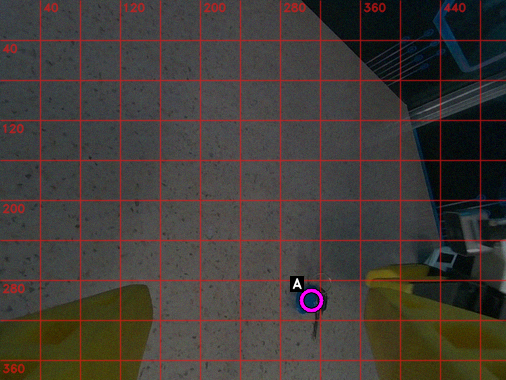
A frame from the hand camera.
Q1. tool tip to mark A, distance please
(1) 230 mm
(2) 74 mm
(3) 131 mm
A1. 1

